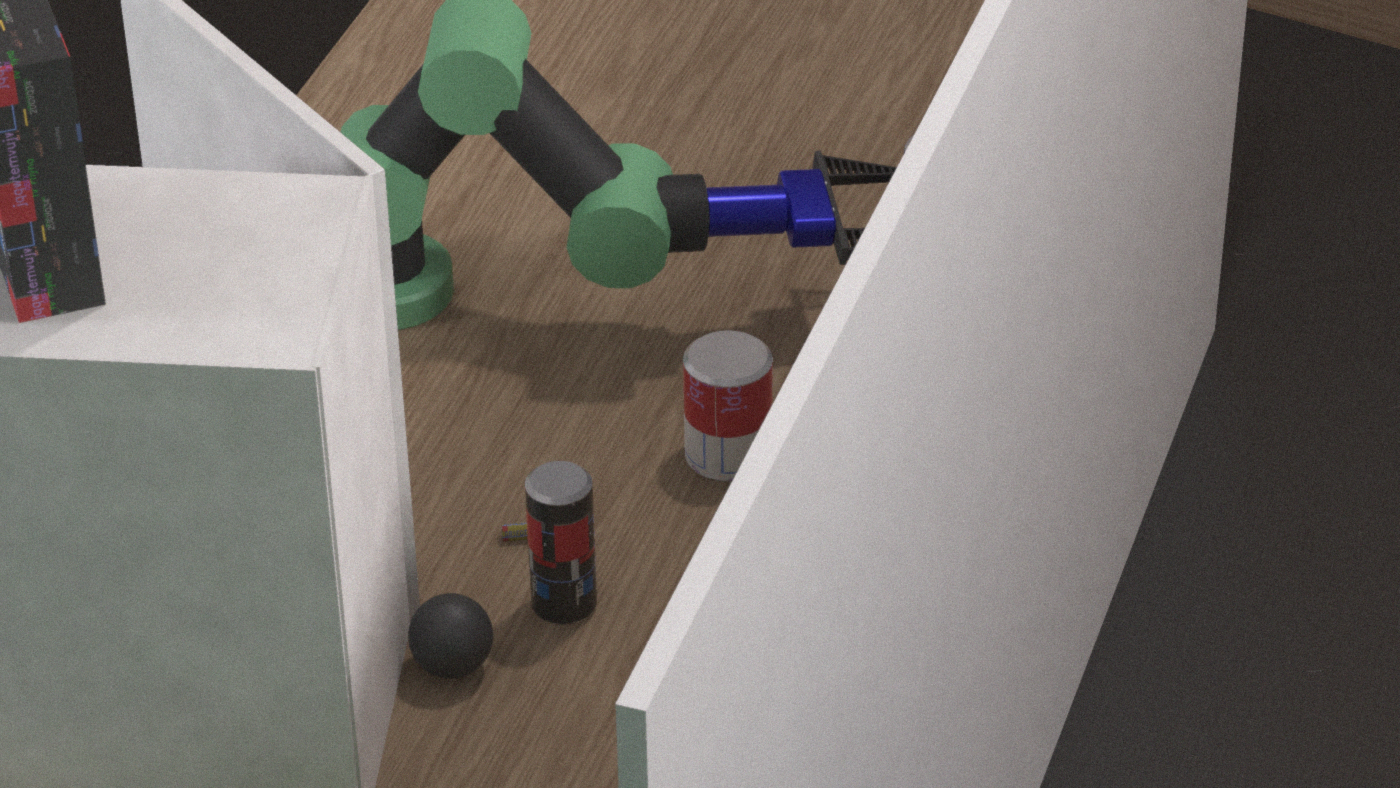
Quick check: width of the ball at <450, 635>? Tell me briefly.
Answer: 0.07 m, roughly.
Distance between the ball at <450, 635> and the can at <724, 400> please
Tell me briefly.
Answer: Roughly 0.33 m in a straight line.
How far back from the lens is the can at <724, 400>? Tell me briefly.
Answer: 2.95 m or so.
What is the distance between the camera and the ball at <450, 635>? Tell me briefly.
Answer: It's about 2.78 m away.
